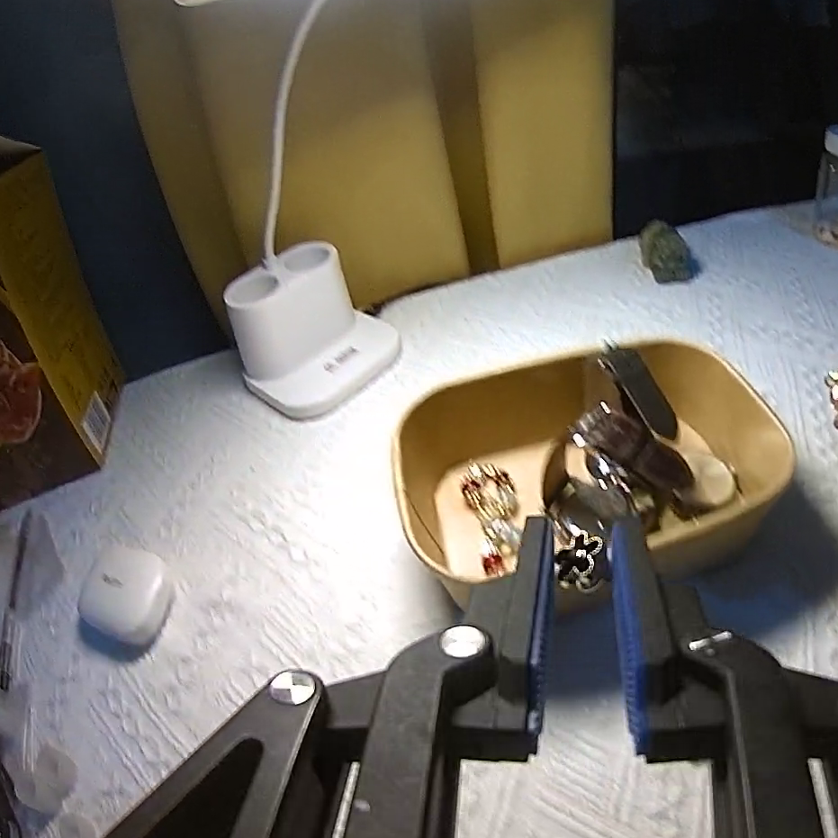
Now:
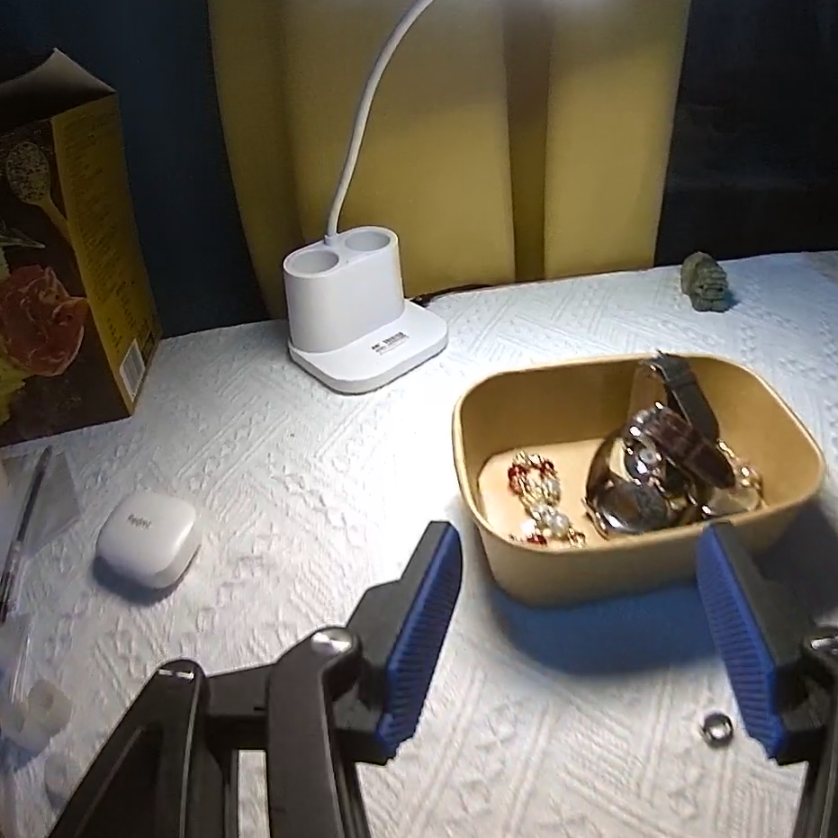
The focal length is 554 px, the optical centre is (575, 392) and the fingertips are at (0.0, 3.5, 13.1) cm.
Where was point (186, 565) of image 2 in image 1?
[162, 618]
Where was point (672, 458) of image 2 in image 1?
[623, 467]
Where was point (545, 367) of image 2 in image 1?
[488, 375]
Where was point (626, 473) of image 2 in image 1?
[587, 474]
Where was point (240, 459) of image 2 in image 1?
[205, 501]
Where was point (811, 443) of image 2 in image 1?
[778, 424]
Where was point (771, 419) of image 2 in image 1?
[735, 402]
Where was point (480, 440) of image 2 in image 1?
[426, 459]
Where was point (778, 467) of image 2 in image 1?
[747, 453]
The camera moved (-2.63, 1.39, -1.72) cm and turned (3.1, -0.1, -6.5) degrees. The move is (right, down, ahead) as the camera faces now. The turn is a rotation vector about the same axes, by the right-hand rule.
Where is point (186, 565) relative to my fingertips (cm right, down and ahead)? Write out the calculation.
In image 1: (162, 618)
Lens distortion: too large to triangulate
Estimated depth ≈ 21.6 cm
Right of the camera ≈ -19.4 cm
Down from the camera ≈ 8.7 cm
From the fingertips = (right, down, depth) − fingertips = (-19.4, 8.7, 21.6) − (0.0, 3.5, 13.1) = (-19.4, 5.2, 8.5) cm
Between the fingers? no
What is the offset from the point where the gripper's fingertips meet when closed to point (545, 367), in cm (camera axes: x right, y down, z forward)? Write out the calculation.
In image 1: (488, 375)
Lens distortion: small
Without the rotation = (488, 375) rotated by (-3.1, 0.1, 6.5) degrees = (490, 395)
Shift in x = 490 − 545 = -55 px
Pixels from centre = 490 − 575 = -85 px
Depth = (focal length × move right − pixels from centre × move ahead) ÷ shift = (554 × (-2.63) − (-85) × (-1.72)) ÷ (-55) = (-1457.02 − 146.2) ÷ (-55) = -1603.22 ÷ (-55) = 29.1 cm
Right of the camera = (x − centre x) × depth ÷ focal length = (545 − 575) × 29.1 ÷ 554 = -1.6 cm
Down from the camera = (y − centre y) × depth ÷ focal length = (367 − 392) × 29.1 ÷ 554 = -1.3 cm
From the fingertips = (right, down, depth) − fingertips = (-1.6, -1.3, 29.1) − (0.0, 3.5, 13.1) = (-1.6, -4.8, 16.0) cm
Between the fingers? no
